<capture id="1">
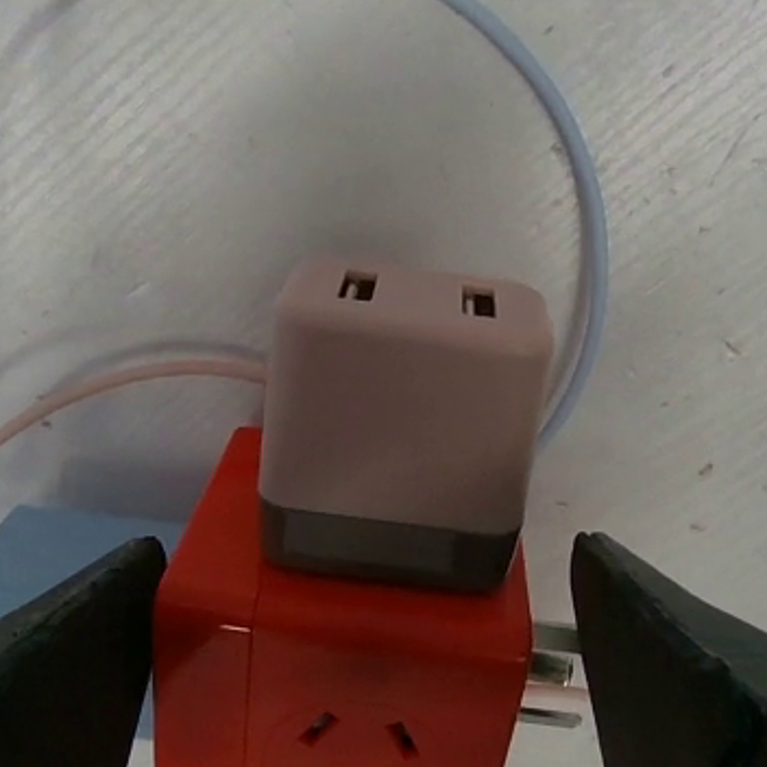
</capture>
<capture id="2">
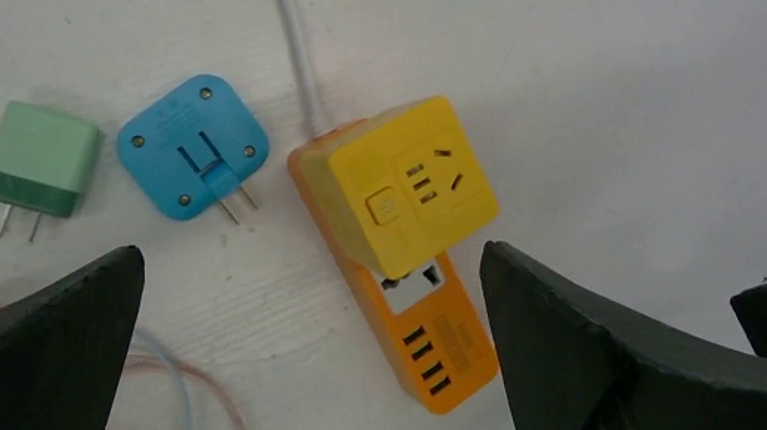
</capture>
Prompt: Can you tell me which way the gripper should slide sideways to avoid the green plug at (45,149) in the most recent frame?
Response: right

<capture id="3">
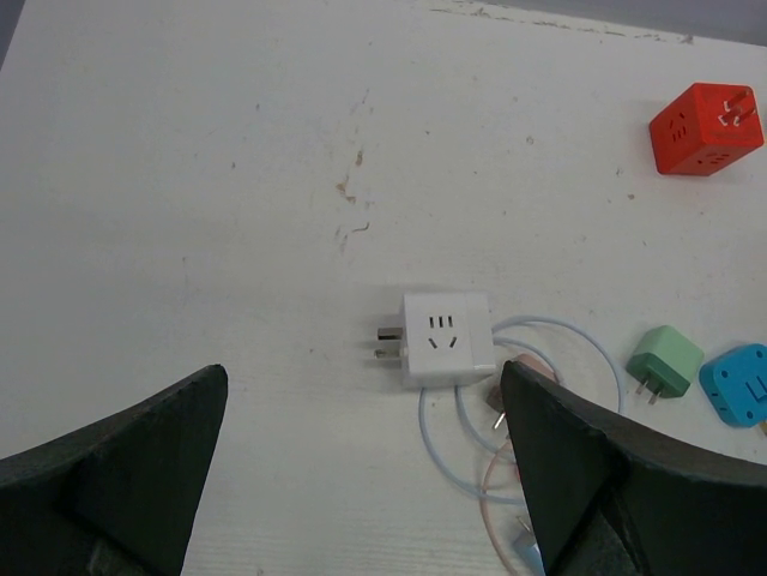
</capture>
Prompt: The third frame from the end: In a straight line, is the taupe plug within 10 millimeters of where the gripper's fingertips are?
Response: no

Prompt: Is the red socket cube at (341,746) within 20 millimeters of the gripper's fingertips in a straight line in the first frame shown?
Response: no

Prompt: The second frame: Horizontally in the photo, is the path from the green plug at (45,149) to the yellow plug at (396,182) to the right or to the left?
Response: right

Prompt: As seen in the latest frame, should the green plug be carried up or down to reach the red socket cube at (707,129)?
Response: up

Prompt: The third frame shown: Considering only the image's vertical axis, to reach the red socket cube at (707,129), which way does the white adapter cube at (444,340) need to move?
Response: up

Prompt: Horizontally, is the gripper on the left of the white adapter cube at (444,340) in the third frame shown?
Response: yes

